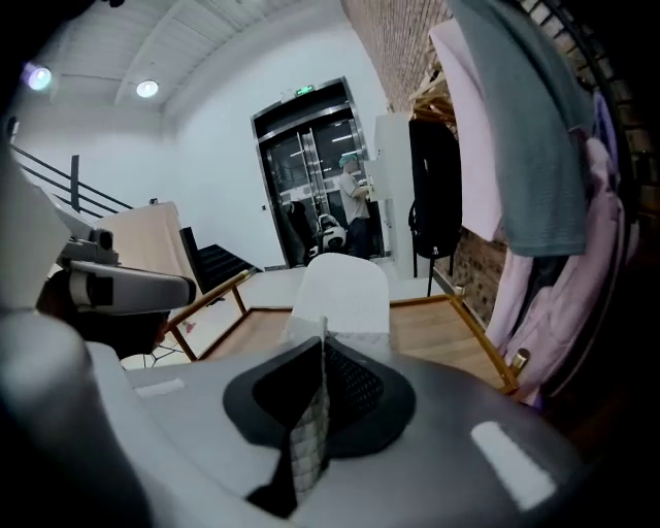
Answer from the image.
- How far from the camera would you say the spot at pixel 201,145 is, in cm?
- The distance between the lens and the spot at pixel 201,145 is 253.0 cm.
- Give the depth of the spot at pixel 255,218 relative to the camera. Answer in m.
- The range from the camera to the spot at pixel 255,218 is 2.999 m.
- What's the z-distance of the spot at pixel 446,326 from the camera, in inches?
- The z-distance from the camera to the spot at pixel 446,326 is 11.0 in.
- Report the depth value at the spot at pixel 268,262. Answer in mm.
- Along the camera's viewing axis, the spot at pixel 268,262 is 3325 mm out.
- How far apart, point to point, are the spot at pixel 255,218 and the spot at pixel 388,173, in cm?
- A straight line from the spot at pixel 255,218 to the spot at pixel 388,173 would be 263.1 cm long.
